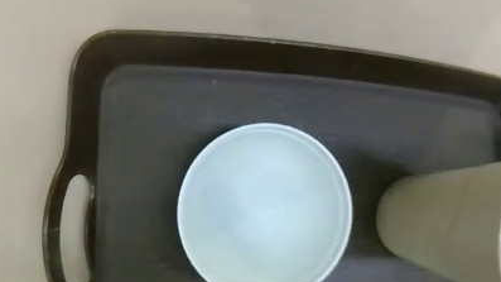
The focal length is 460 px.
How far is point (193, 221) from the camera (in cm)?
32.8
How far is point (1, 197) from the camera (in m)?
0.306
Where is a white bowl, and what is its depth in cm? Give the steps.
Position in the image: (265, 199)
Endpoints: (177, 213), (351, 213)
Apparent size = 351 - 177 = 174 px
Real size: about 13.2 cm
Distance from the camera = focal length * real size / apparent size = 460 * 13.2 / 174 = 34.9 cm
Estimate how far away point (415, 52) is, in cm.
38.2
